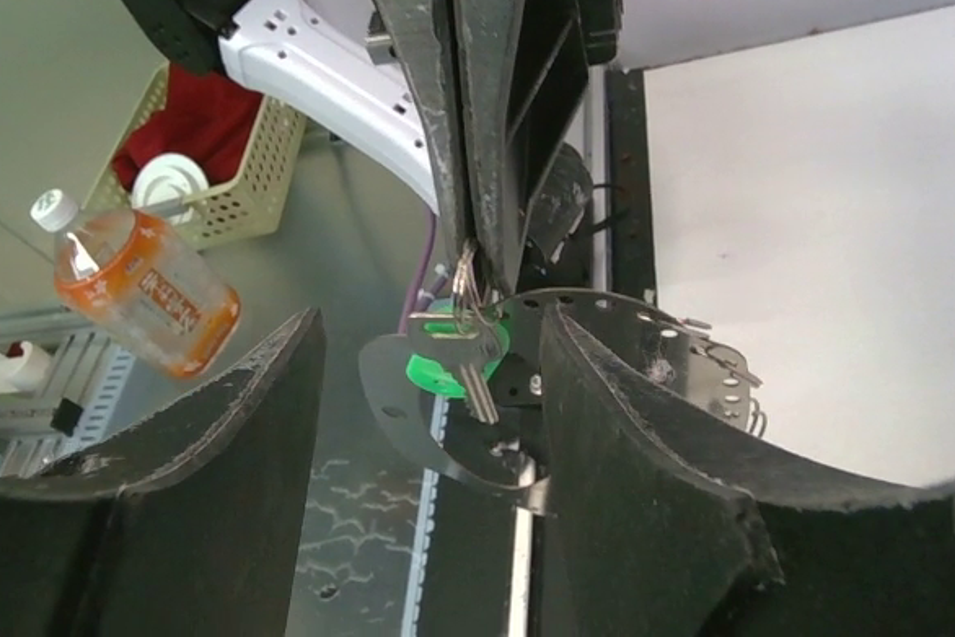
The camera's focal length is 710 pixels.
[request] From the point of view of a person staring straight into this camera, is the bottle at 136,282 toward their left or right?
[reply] Right.
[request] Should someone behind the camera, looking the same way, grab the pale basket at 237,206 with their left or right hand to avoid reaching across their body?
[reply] Left.
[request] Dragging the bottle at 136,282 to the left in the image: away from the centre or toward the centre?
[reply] Away from the centre.
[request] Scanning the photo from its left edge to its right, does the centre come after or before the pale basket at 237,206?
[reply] After.
